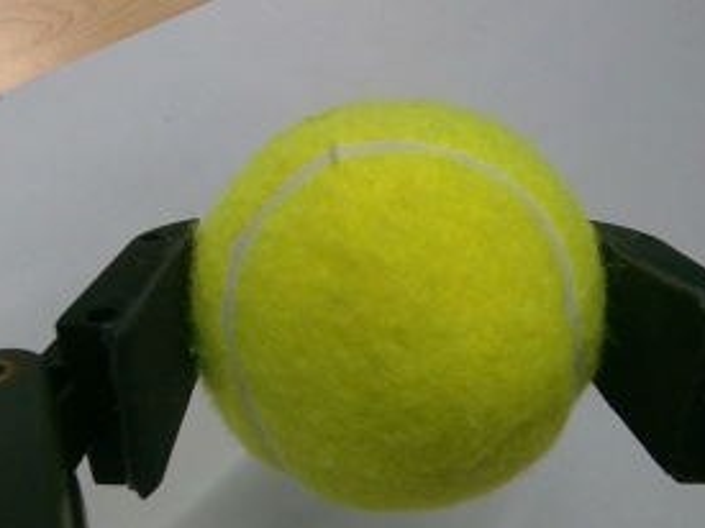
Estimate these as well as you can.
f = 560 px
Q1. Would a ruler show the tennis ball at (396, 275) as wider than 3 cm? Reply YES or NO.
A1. YES.

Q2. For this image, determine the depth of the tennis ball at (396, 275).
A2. Approximately 78 mm.

